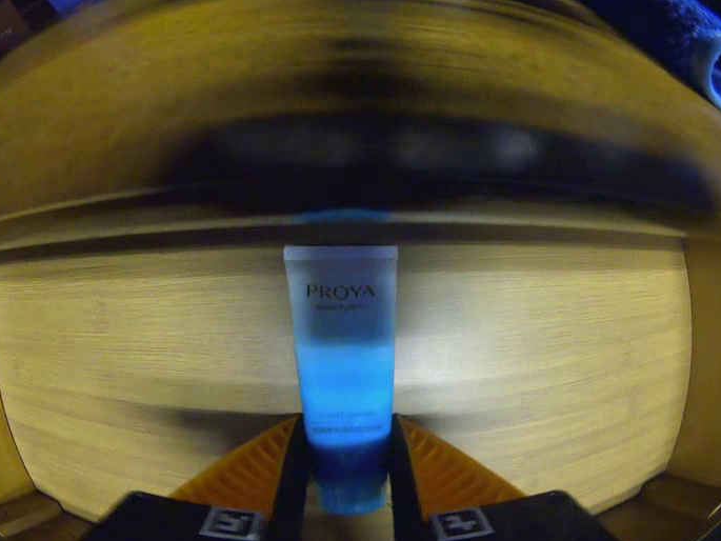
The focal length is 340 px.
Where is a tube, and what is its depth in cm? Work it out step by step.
Position in the image: (344, 361)
Edge pixels: (299, 379), (394, 379)
Size in the image = 394 − 299 = 95 px
True size ≈ 3.2 cm
Distance from the camera = focal length × true size ÷ size in the image = 340 × 3.2 ÷ 95 = 11.5 cm
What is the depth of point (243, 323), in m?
0.15
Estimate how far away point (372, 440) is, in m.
0.12
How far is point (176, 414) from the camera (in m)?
0.15
